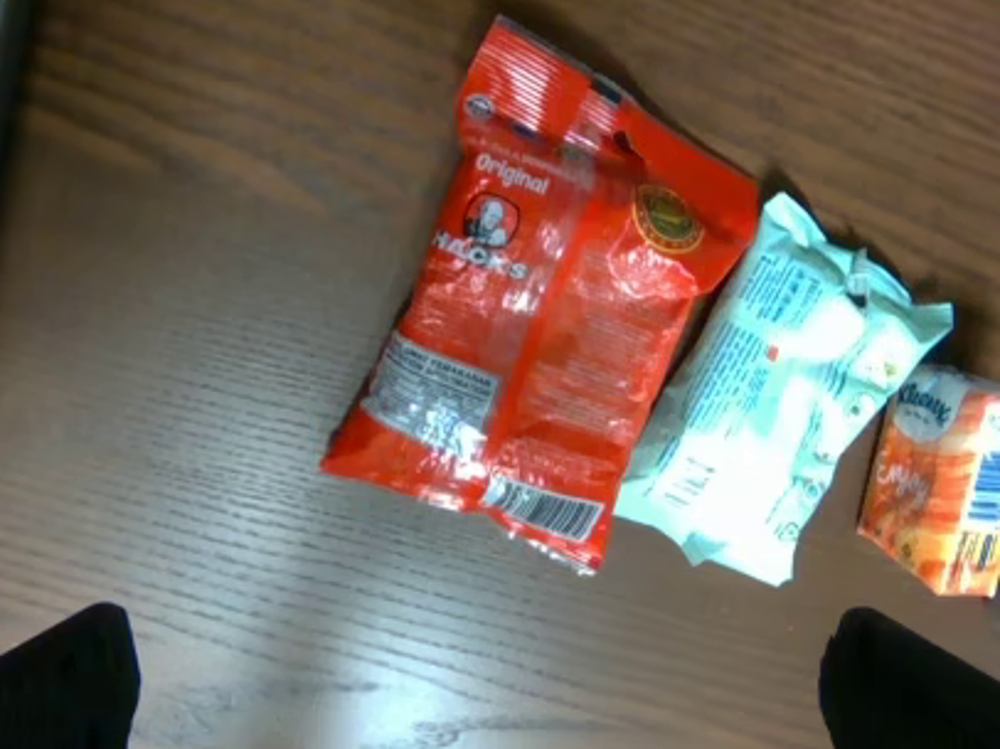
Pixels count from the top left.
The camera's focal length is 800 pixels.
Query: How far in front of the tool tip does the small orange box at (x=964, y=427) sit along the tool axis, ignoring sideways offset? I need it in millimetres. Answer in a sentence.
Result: Moving straight along its axis, the tool tip reaches the level of the small orange box at (x=964, y=427) after 165 millimetres.
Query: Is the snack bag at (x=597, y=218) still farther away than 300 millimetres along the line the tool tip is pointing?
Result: no
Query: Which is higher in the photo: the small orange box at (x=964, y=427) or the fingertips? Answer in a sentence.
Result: The small orange box at (x=964, y=427) is higher in the photo.
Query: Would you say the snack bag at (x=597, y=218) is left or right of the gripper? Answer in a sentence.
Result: Relative to the gripper, the snack bag at (x=597, y=218) is on the right.
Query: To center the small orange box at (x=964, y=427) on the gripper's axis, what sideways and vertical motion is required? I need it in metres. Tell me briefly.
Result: You'd move 0.168 metres right and 0.065 metres down.
